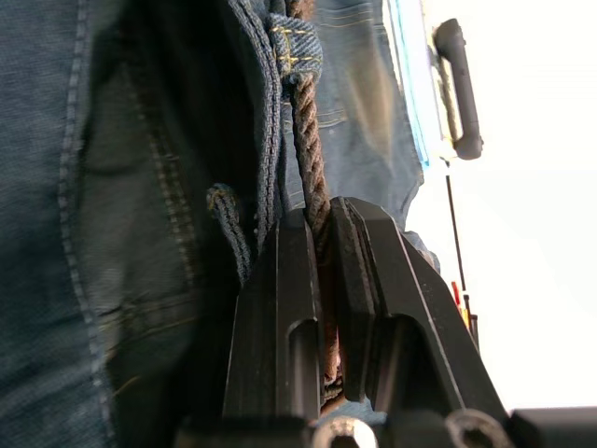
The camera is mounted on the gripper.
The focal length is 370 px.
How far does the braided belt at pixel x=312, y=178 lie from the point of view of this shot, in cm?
About 9cm from the camera.
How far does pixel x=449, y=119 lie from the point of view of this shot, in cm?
About 57cm from the camera.
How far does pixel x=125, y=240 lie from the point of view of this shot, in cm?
About 12cm from the camera.
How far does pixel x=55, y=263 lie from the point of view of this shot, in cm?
About 10cm from the camera.
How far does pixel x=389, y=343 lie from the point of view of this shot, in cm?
About 6cm from the camera.
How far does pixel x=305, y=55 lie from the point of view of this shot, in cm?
About 9cm from the camera.
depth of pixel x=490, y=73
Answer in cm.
I'd say 64cm.
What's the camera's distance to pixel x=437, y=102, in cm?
It's 53cm away.
